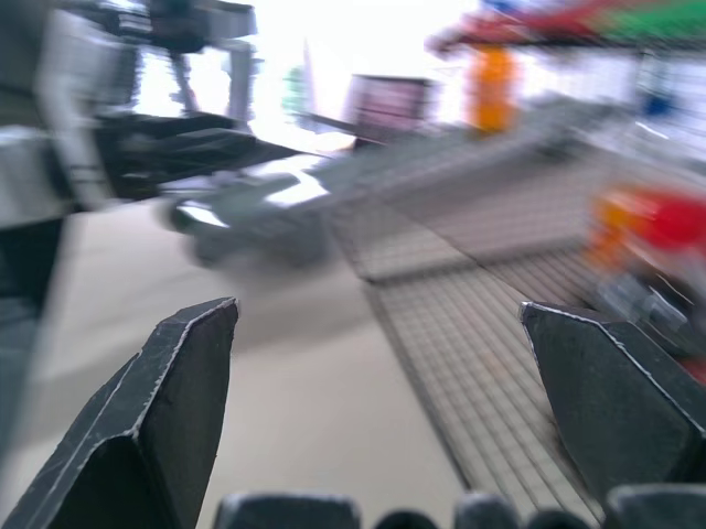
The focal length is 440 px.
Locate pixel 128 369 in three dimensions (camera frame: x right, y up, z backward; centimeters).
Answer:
(-3.3, -1.6, -6.6)

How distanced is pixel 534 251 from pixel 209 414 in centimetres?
40.4

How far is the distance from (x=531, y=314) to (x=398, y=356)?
0.758ft

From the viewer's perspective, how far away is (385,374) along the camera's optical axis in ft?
1.02

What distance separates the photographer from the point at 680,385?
6.3 cm

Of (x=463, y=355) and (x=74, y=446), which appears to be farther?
(x=463, y=355)

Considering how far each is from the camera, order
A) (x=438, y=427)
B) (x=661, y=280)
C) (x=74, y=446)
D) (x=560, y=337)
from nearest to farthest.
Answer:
(x=74, y=446)
(x=560, y=337)
(x=661, y=280)
(x=438, y=427)

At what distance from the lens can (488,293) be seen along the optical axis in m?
0.38

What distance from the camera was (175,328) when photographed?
0.08 metres

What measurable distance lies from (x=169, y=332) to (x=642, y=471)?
0.08 metres

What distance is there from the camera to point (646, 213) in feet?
0.63

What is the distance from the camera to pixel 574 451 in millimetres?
81

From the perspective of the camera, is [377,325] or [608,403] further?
[377,325]

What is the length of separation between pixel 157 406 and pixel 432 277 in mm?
359

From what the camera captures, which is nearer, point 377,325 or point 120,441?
point 120,441

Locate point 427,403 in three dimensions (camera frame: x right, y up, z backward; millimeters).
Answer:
(53, -91, -285)

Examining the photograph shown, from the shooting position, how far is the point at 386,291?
392 millimetres

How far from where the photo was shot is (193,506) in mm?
68

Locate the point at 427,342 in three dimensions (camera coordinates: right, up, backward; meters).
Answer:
(0.062, -0.060, -0.336)

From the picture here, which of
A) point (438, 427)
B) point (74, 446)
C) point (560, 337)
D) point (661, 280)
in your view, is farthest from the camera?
point (438, 427)

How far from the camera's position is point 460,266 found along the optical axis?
41.6cm
